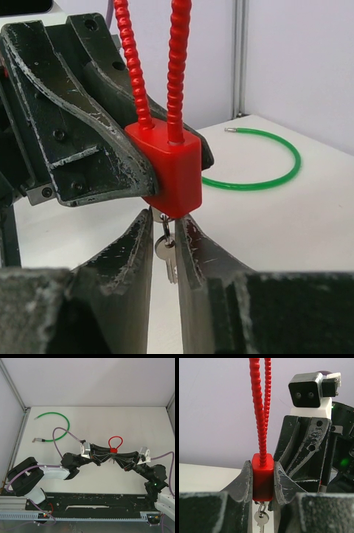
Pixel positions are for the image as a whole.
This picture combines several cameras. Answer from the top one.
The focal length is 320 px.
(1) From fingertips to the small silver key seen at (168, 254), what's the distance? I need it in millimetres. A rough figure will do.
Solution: 18 millimeters
